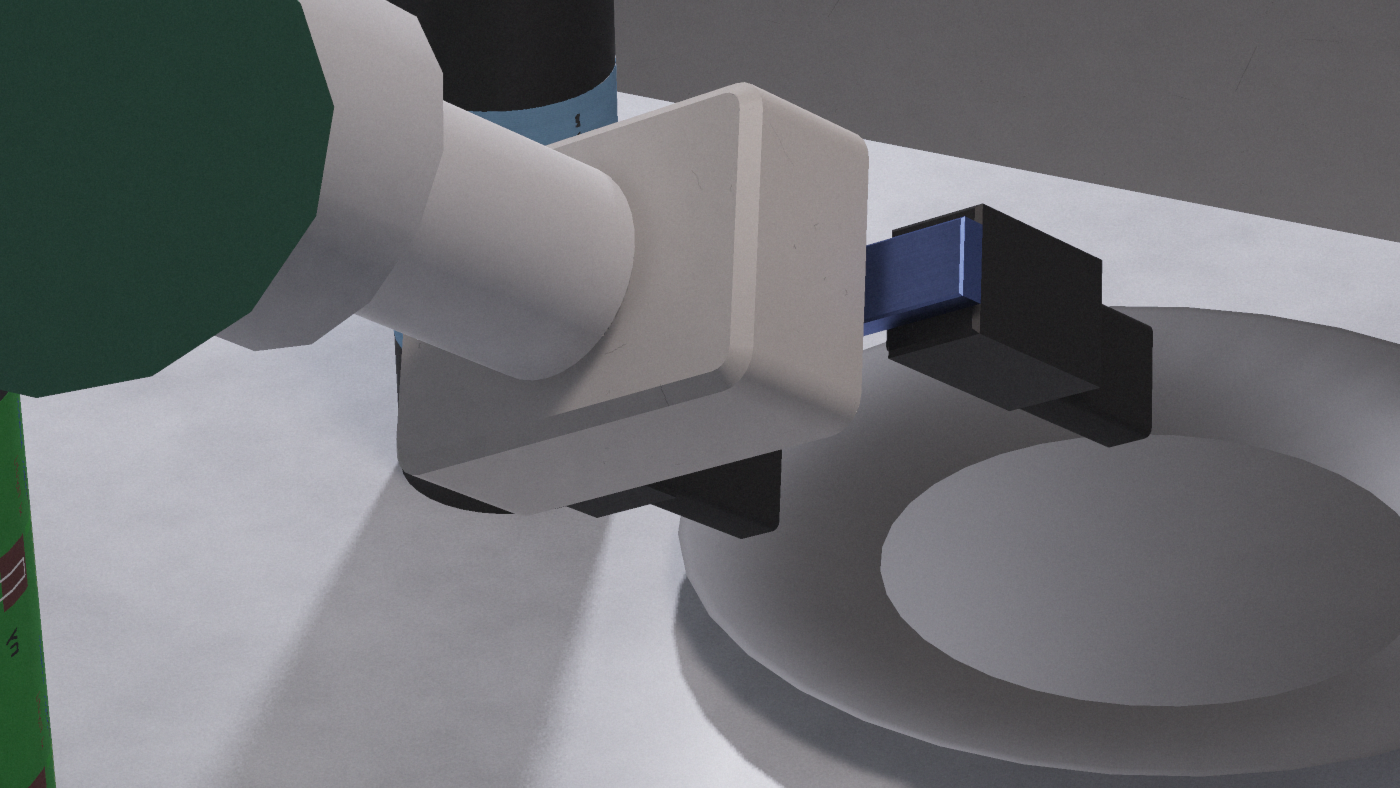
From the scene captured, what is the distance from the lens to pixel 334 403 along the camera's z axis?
4.552 ft

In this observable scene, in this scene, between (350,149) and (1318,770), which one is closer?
(350,149)

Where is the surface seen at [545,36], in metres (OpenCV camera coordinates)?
(-0.038, -0.089, 1.271)

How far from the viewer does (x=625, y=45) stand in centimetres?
336.6

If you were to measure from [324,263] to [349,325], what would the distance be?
562mm

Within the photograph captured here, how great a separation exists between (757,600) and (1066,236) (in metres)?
0.245

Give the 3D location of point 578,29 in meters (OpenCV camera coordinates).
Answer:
(-0.030, -0.091, 1.277)

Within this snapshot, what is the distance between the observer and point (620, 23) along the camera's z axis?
11.149 ft

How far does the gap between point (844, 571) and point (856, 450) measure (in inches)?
2.27

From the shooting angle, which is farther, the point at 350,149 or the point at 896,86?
the point at 896,86

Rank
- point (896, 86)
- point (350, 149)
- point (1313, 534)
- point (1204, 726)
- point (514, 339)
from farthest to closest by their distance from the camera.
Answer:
point (896, 86) → point (1313, 534) → point (1204, 726) → point (514, 339) → point (350, 149)

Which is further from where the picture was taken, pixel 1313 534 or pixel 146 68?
pixel 1313 534

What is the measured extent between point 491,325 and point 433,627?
0.377 m

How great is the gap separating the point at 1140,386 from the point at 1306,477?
0.365 metres

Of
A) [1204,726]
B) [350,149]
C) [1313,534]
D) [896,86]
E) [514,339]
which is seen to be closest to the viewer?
[350,149]

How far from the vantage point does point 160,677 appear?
4.141 feet

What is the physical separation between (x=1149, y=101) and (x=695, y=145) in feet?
7.771

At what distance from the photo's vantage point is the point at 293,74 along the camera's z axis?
0.818m

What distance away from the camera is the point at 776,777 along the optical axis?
3.990 feet

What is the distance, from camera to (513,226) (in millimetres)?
904

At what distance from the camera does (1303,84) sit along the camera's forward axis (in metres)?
3.292

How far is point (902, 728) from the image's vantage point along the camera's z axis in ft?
3.949

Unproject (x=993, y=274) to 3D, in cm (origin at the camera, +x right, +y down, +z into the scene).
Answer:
(5.3, -2.2, 93.0)
